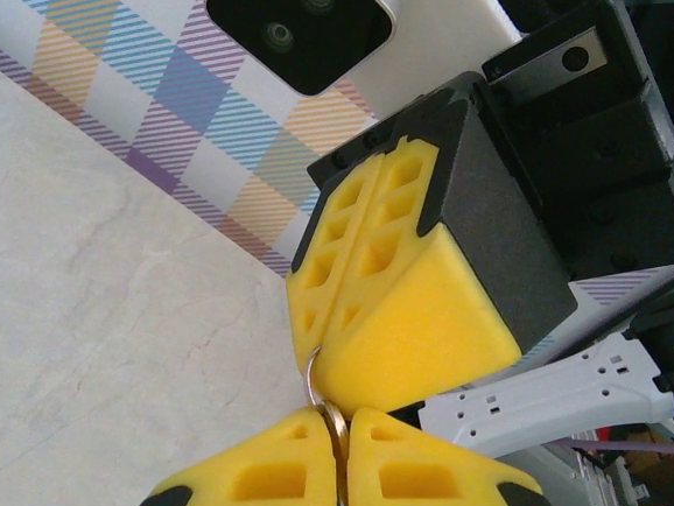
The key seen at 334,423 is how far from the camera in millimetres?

In this image, the depth of the key seen at 334,423 is roughly 82 mm.

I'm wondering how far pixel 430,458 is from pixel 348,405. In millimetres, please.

The 3D distance between pixel 348,405 and pixel 430,458 comes to 24 mm.

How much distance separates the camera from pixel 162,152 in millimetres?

The depth at pixel 162,152 is 701 mm.

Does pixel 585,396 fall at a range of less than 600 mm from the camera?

Yes

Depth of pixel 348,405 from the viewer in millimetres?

The depth at pixel 348,405 is 90 mm.

